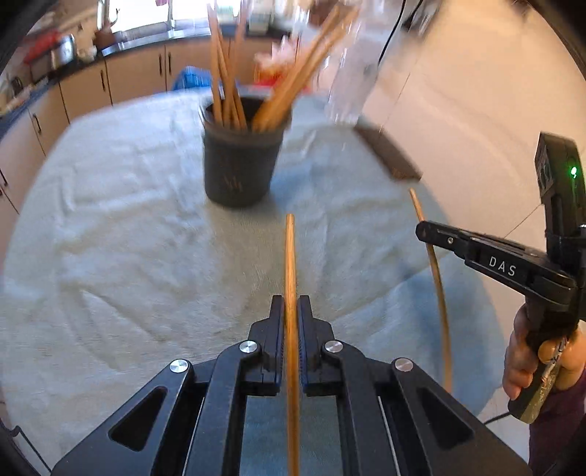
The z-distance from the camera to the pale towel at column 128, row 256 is 7.0 inches.
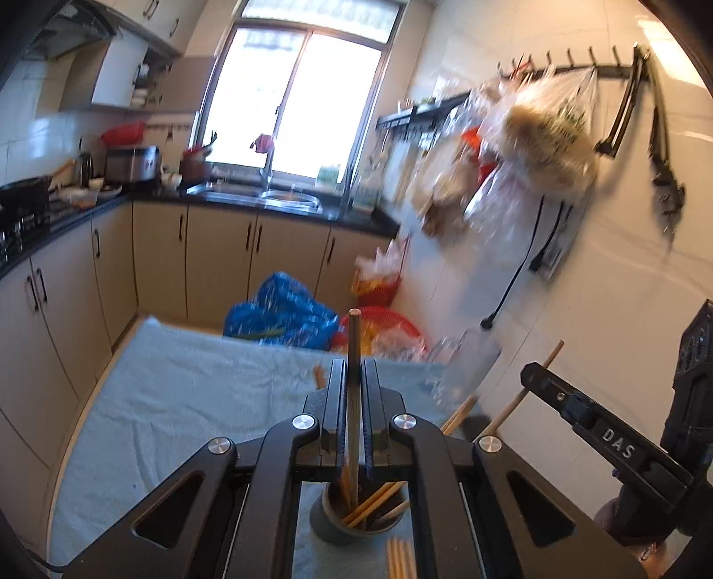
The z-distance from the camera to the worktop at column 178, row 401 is 12.9 inches.
